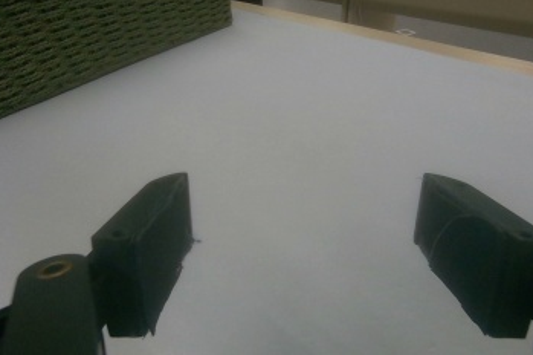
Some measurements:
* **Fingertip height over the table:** 0.088 m
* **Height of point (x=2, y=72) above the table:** 0.039 m
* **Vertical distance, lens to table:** 0.168 m
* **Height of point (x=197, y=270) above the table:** 0.000 m
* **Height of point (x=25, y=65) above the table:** 0.039 m
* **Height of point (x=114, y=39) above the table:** 0.035 m
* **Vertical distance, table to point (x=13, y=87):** 0.024 m
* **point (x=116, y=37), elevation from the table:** 0.037 m
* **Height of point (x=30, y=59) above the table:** 0.042 m
